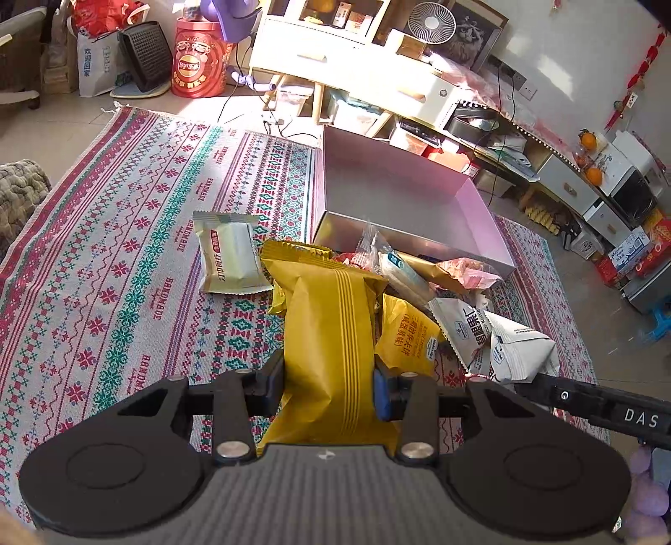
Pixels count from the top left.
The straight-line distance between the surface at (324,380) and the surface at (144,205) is 26 cm.
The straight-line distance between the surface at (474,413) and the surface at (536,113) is 171 cm.
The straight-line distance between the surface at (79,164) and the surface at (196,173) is 16 cm.
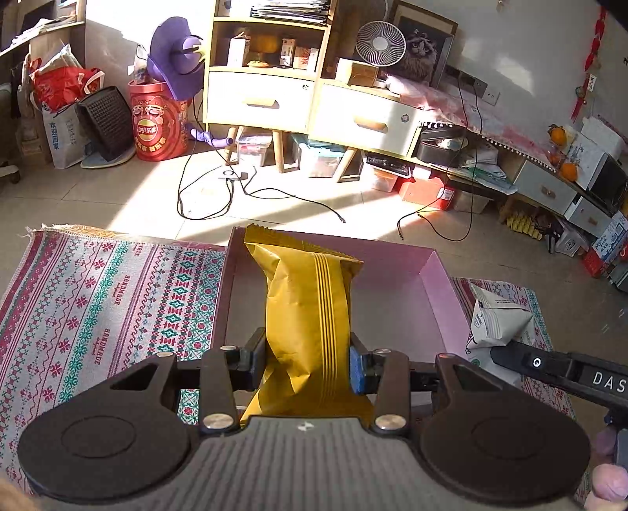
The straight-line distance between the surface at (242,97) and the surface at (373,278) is 83 cm.
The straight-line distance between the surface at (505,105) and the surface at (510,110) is 4 cm.
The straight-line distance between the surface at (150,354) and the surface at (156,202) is 79 cm.
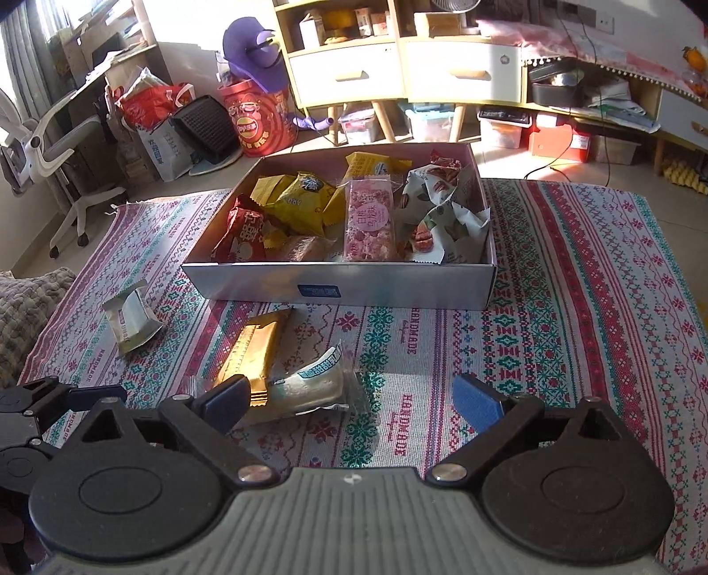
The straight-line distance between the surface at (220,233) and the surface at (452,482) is 31 cm.
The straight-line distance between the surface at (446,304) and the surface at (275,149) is 124 cm.
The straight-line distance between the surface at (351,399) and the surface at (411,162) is 26 cm.
